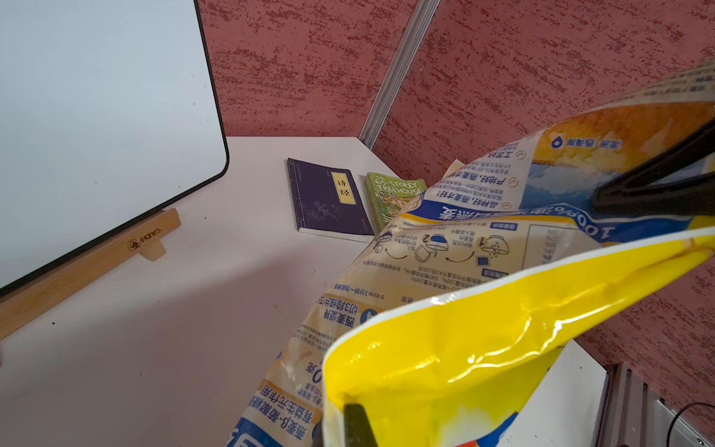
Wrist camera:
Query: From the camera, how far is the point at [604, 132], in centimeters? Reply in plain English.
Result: The estimated depth of the point at [604, 132] from the camera is 18.5 cm.
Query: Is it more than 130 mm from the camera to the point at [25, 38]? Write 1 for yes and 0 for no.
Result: 1
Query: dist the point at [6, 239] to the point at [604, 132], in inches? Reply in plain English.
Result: The estimated distance from the point at [604, 132] to the point at [6, 239] is 15.4 in.
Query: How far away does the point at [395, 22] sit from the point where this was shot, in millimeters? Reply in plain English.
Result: The distance between the lens and the point at [395, 22] is 719 mm.
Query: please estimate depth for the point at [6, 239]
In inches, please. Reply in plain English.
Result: The range from the camera to the point at [6, 239] is 8.3 in.
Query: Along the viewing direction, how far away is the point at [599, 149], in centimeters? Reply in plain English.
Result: The point at [599, 149] is at a depth of 18.3 cm.
